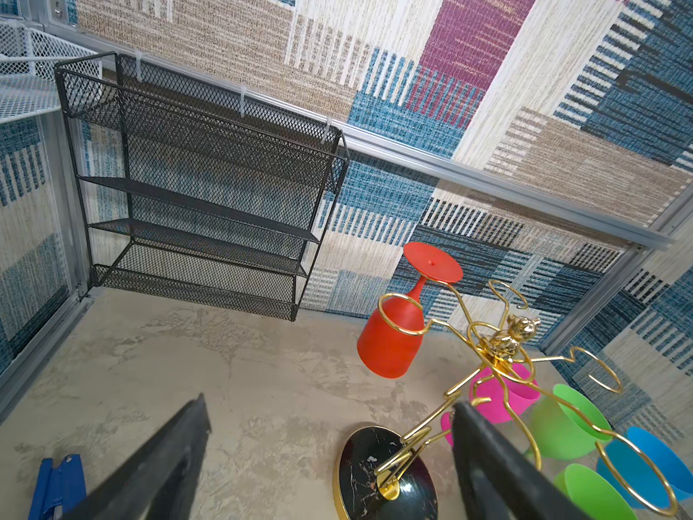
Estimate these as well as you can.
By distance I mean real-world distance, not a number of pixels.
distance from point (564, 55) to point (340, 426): 68 centimeters
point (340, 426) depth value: 49 centimeters
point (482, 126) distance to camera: 54 centimeters
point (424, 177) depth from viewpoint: 58 centimeters
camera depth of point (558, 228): 70 centimeters
